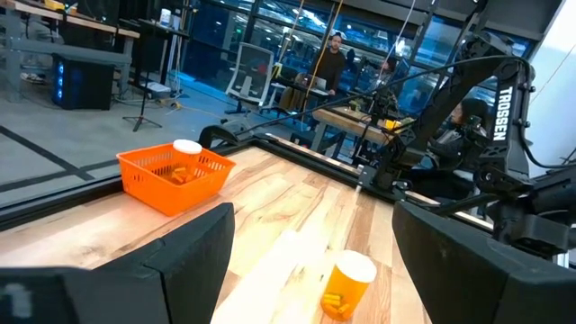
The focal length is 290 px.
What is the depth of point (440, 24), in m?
2.982
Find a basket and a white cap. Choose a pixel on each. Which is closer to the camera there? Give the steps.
Basket: at (173, 196), depth ≈ 37.9 cm
White cap: at (184, 145), depth ≈ 47.4 cm
Comparison: 37.9 < 47.4
Closer to the camera: basket
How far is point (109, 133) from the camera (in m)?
2.528
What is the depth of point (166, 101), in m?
3.804
